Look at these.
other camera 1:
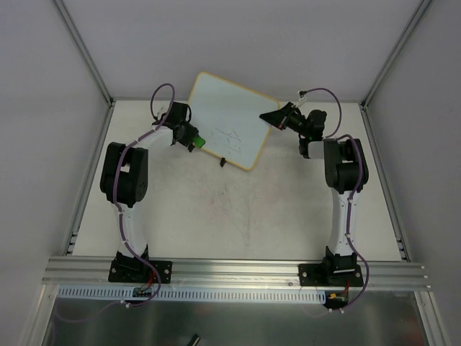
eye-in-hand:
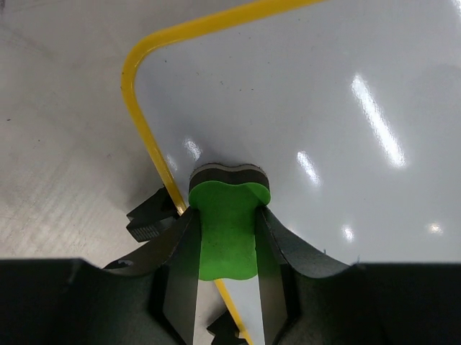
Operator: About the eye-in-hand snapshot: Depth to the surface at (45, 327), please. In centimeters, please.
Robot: 3
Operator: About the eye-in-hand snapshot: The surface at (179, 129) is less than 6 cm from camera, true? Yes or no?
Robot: No
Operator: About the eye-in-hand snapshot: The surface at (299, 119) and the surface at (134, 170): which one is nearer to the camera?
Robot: surface at (299, 119)
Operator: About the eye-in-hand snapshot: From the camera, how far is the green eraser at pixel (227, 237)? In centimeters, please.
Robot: 15
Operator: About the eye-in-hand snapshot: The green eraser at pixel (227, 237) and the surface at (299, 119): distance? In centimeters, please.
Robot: 7
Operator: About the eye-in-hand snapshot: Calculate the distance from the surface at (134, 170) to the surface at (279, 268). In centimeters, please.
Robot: 12
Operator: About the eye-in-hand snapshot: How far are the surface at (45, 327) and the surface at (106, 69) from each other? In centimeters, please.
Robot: 13
